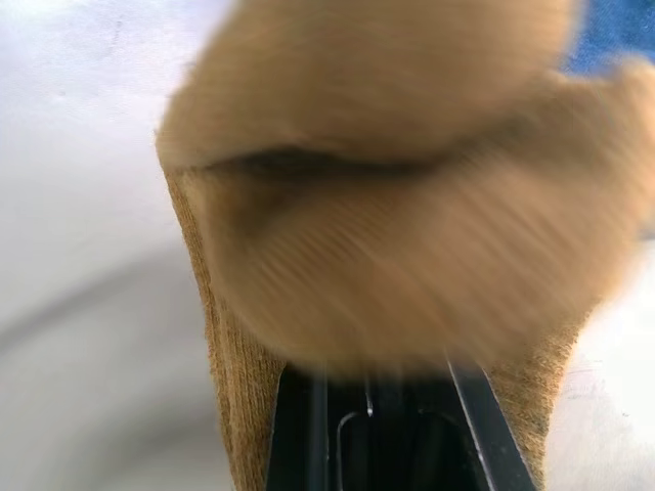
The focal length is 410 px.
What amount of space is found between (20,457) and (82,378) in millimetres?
19

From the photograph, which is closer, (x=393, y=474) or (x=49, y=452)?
(x=393, y=474)

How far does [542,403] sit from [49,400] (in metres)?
0.115

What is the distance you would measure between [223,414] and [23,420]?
5.0 centimetres

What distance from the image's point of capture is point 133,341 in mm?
101

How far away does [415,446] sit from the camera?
0.201 feet

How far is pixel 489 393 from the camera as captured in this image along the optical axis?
6.3cm

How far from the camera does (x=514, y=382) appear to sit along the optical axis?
0.086 metres

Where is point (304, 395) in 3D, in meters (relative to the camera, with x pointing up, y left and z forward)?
(-0.023, 0.003, 0.062)

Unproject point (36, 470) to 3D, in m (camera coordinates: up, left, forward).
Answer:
(-0.050, 0.064, 0.089)

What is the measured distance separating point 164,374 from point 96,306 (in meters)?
0.028

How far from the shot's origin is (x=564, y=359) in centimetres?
9.2

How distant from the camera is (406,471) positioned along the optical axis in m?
0.061

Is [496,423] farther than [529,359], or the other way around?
[529,359]

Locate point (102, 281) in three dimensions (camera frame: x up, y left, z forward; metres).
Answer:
(-0.010, 0.059, 0.109)

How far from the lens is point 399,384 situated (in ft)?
0.212

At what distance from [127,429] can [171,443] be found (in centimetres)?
1.2

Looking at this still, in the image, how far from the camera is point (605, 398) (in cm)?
9.8

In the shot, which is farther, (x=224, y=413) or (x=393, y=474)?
(x=224, y=413)

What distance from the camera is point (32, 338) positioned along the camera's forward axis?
102 millimetres
